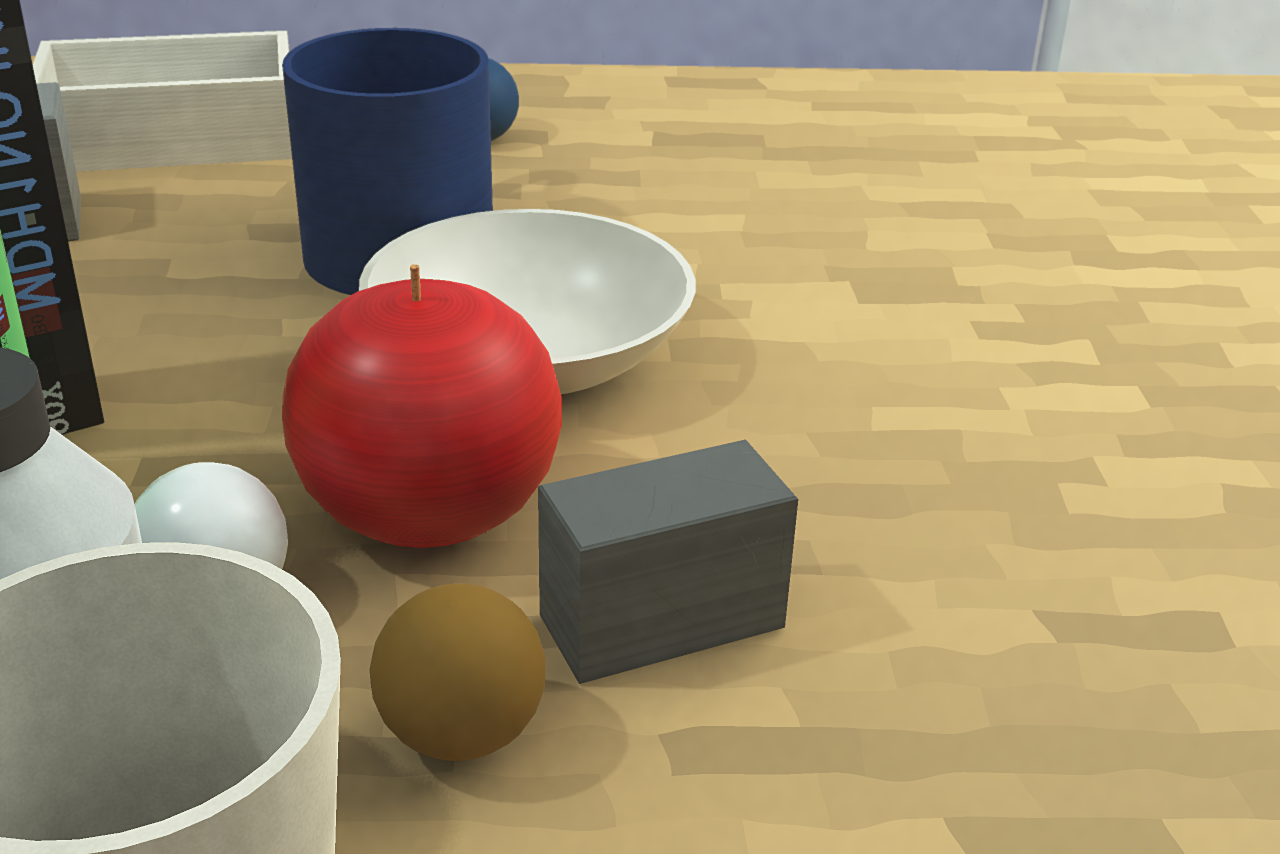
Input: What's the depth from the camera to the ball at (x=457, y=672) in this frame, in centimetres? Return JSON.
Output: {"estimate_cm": 34.3}
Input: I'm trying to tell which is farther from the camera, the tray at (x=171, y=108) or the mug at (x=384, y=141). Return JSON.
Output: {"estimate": "tray"}
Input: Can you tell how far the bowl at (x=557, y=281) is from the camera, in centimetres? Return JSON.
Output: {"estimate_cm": 56.3}
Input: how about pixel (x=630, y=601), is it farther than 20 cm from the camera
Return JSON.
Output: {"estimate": true}
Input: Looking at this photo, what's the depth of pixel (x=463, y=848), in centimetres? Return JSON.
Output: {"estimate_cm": 34.5}
